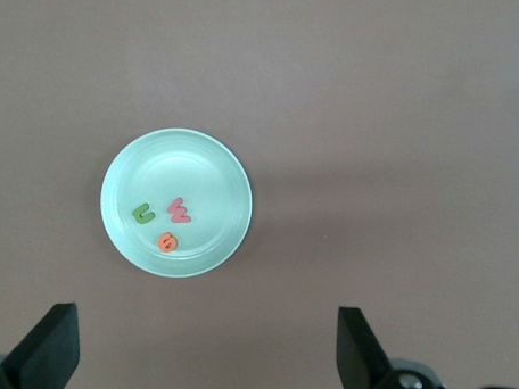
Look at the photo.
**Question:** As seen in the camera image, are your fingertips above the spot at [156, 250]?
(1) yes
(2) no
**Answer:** 2

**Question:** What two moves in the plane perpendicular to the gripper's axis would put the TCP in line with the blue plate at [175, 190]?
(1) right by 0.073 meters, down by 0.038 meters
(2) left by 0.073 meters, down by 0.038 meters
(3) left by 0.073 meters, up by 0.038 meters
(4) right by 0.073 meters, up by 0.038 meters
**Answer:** 2

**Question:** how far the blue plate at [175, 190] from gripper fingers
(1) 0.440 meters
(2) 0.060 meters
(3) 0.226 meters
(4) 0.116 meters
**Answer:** 1

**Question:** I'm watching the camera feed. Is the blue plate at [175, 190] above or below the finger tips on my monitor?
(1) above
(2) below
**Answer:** 1

